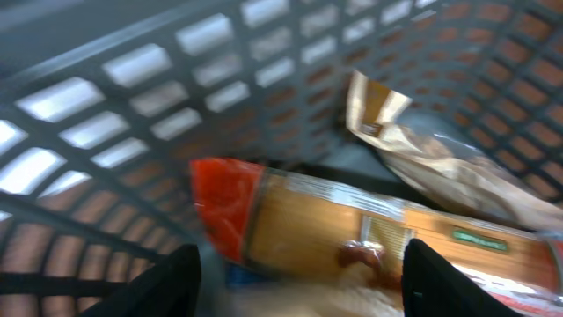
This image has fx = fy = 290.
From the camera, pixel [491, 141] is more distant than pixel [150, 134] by 0.14 m.
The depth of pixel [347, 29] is 0.20 m.
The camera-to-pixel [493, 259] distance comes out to 0.17 m.
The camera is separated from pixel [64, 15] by 0.10 m.
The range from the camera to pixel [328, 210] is 0.18 m.
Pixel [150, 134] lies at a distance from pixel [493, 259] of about 0.21 m.
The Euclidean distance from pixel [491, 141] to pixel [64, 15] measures 0.36 m.
